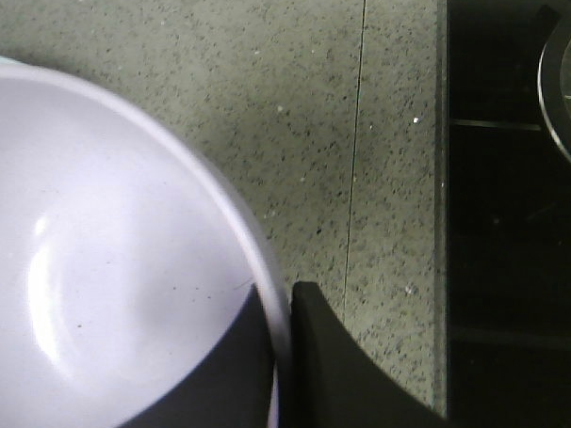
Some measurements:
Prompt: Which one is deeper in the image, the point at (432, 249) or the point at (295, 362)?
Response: point at (432, 249)

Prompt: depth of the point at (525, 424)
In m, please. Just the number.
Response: 0.248

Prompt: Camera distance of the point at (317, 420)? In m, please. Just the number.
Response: 0.064

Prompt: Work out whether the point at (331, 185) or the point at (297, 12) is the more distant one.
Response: point at (297, 12)

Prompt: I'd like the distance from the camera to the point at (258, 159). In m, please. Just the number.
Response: 0.315

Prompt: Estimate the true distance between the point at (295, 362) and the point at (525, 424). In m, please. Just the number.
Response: 0.208

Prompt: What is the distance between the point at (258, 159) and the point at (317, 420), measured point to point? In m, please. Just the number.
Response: 0.260

